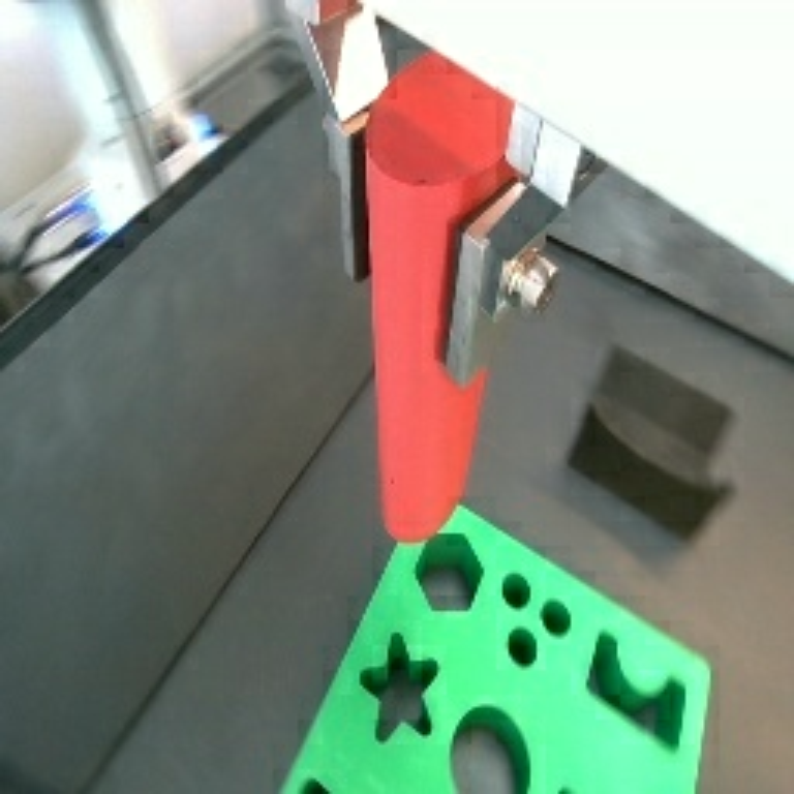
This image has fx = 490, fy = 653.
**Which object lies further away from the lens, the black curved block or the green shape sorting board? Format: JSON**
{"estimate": "black curved block"}

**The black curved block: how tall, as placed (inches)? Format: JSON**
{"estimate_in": 2.5}

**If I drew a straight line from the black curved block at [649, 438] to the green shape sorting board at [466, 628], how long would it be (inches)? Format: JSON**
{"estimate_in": 10.1}

